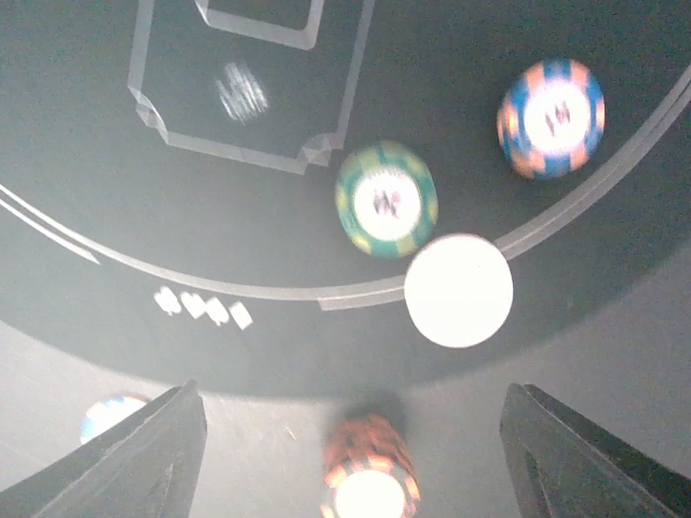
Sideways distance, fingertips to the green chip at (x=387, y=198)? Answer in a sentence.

For the fingers to line up with the green chip at (x=387, y=198), the hand should shift 14 mm to the right.

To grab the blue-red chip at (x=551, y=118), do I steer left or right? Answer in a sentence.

The lateral correction needed for the blue-red chip at (x=551, y=118) is to the right.

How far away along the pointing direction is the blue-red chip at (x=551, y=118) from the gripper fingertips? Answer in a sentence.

The approach depth from the fingertips to the blue-red chip at (x=551, y=118) is about 108 mm.

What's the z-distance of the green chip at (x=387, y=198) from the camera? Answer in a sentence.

From where the picture was taken, the green chip at (x=387, y=198) is about 167 mm away.

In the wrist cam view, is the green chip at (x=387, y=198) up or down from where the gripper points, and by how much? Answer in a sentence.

In the gripper frame, the vertical correction needed to align with the green chip at (x=387, y=198) is 20 mm up.

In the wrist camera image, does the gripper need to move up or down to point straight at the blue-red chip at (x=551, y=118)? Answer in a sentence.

Seen from the hand camera, aiming at the blue-red chip at (x=551, y=118) calls for a shift up.

